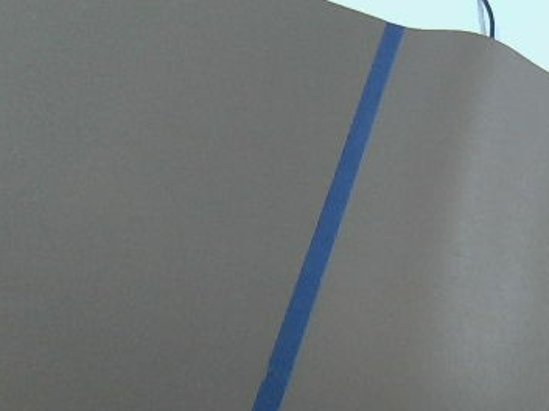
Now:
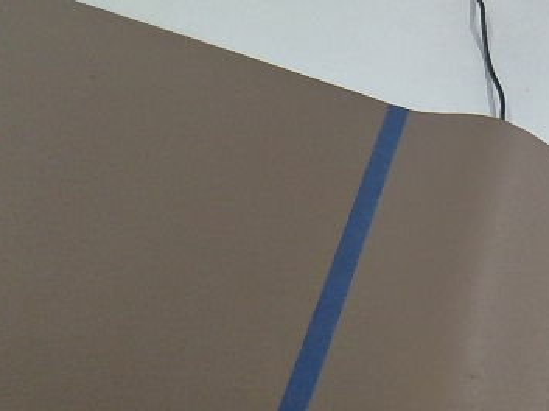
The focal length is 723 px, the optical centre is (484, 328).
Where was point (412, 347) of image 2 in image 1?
[408, 231]
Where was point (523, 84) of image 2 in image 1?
[512, 2]
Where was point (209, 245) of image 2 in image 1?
[234, 142]
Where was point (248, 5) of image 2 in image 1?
out of view
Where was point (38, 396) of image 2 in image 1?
[102, 262]
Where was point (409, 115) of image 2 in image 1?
[405, 32]
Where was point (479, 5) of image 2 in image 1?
out of view
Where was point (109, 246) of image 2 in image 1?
[151, 142]
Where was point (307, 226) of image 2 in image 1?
[317, 127]
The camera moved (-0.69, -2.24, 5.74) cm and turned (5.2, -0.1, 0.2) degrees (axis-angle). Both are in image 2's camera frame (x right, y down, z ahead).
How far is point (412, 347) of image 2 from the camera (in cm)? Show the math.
Same point in image 1: (408, 231)
Lens distortion: small
With the camera's turn undone = (408, 231) rotated by (-5.2, 0.1, -0.2) degrees = (410, 297)
Shift in y = 297 - 347 = -50 px
Pixels from centre = 297 - 328 = -31 px
Depth = (focal length · move down - pixels from centre · move ahead) / shift = (723 · (-2.24) - (-31) · 5.74) / (-50) = (-1619.52 - (-177.94)) / (-50) = -1441.58 / (-50) = 28.8 cm
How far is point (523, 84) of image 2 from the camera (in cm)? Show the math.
Same point in image 1: (512, 2)
Lens distortion: small
With the camera's turn undone = (512, 2) rotated by (-5.2, 0.1, -0.2) degrees = (511, 78)
Shift in x = 511 - 523 = -12 px
Pixels from centre = 511 - 484 = 27 px
Depth = (focal length · move right - pixels from centre · move ahead) / shift = (723 · (-0.69) - 27 · 5.74) / (-12) = (-498.87 - 154.98) / (-12) = -653.85 / (-12) = 54.5 cm
